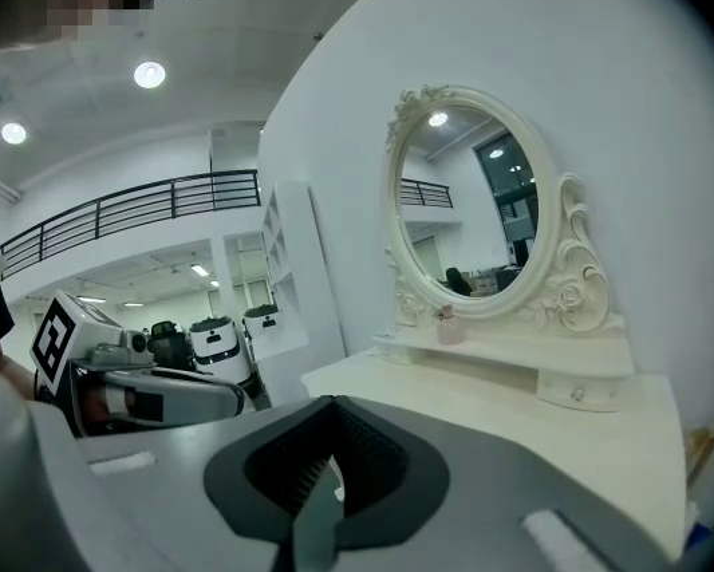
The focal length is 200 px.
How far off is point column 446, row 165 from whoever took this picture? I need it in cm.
About 53.7 cm
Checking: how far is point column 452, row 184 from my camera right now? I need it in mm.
About 544 mm
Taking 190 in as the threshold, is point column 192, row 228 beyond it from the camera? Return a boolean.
False
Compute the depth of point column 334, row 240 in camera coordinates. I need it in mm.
About 1223 mm
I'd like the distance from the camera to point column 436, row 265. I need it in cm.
About 65.2 cm
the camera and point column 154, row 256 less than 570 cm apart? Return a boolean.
True
